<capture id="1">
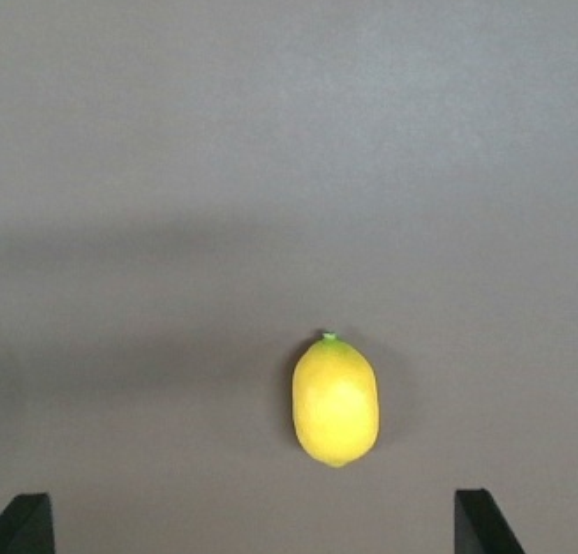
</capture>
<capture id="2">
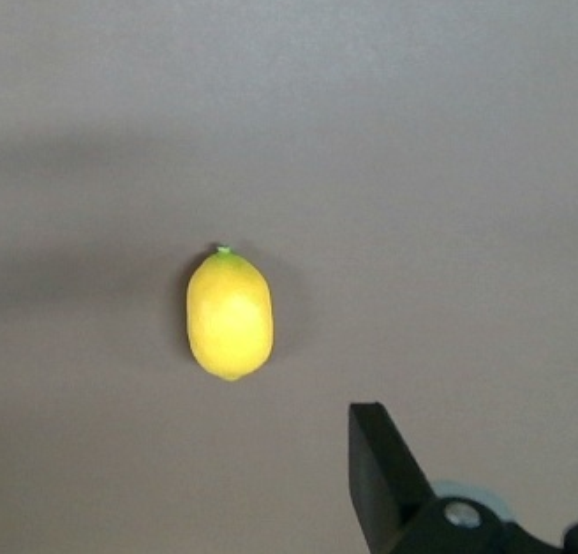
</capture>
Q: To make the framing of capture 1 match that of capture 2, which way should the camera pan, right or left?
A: Right
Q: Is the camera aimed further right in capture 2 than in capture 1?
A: Yes
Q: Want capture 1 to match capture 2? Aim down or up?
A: Down
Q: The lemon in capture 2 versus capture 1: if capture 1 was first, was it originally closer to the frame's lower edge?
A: Yes
